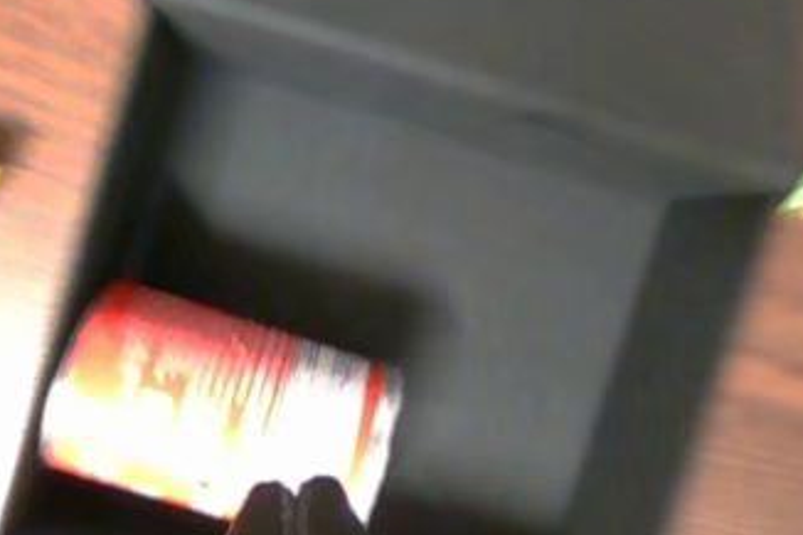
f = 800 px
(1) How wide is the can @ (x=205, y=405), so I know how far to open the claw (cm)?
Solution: roughly 6.4cm
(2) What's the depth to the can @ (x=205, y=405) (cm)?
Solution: The can @ (x=205, y=405) sits about 24.9cm away.
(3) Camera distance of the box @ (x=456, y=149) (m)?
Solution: The depth is 0.308m.
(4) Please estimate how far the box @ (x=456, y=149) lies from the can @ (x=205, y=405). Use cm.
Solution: My estimate is 13.9cm.
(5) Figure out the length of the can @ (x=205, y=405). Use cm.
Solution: 10.6cm or so.
